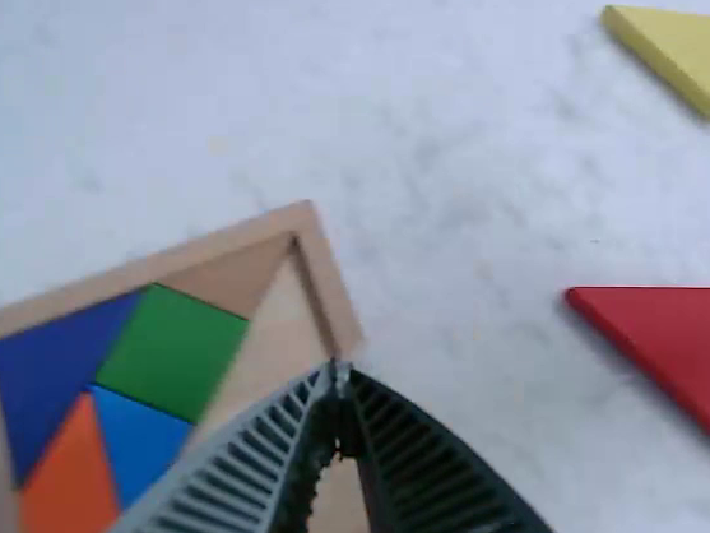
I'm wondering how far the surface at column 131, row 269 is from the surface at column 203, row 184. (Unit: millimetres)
37 mm
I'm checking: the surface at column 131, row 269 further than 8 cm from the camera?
yep
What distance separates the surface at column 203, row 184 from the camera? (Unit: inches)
7.8 in
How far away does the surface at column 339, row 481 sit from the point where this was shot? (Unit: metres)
0.176 m
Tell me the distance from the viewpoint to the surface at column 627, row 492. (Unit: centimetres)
18.9 cm
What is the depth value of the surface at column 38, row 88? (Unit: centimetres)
20.4 cm
